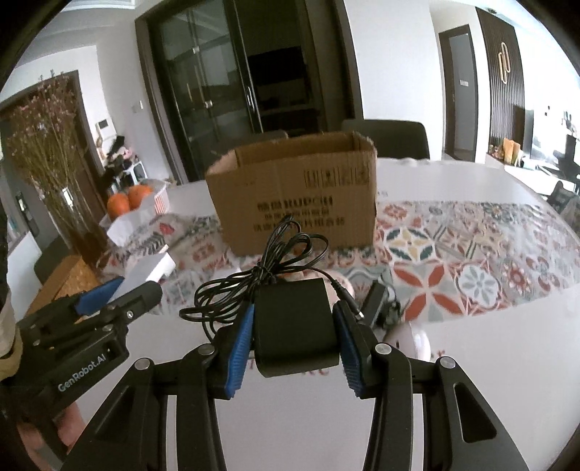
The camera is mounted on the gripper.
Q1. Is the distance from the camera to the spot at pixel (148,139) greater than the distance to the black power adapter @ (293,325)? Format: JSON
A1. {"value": true}

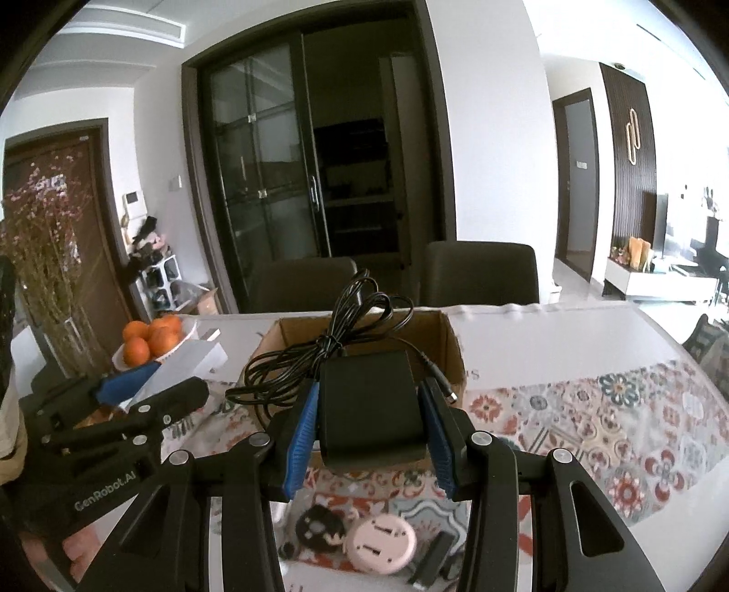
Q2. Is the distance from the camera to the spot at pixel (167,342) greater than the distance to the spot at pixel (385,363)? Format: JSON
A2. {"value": true}

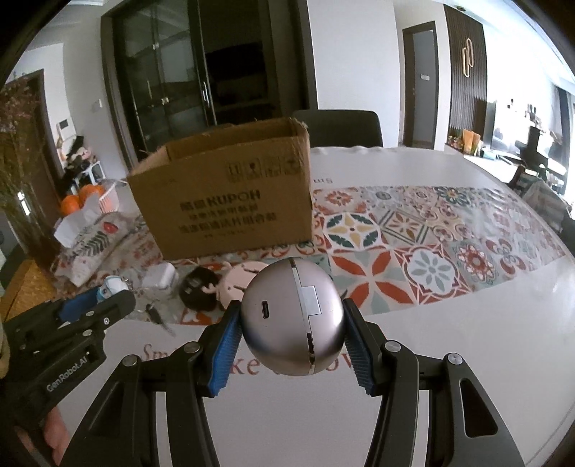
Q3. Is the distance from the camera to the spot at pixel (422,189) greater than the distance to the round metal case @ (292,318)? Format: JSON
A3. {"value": true}

